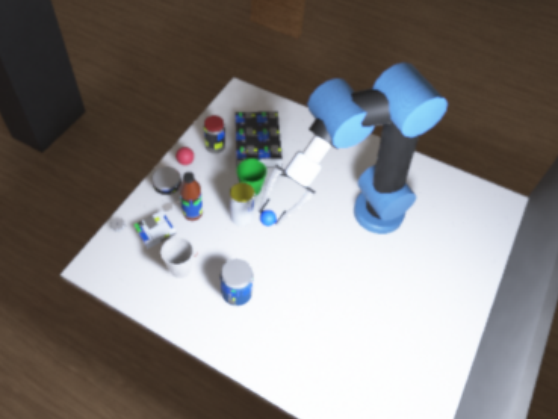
Pick the farther one: the surface at (331, 100) or the cup at (251, 173). Answer: the cup at (251, 173)
Pick the farther one: the surface at (285, 306) or the surface at (21, 304). Answer: the surface at (21, 304)
Pick the farther one: the surface at (235, 389) or the jar at (213, 133). Answer: the surface at (235, 389)
Pick the farther one: the can at (167, 180) or the surface at (251, 283). Answer: the can at (167, 180)
Would you say the surface at (256, 170) sits under 1 meter away from the camera? Answer: nope
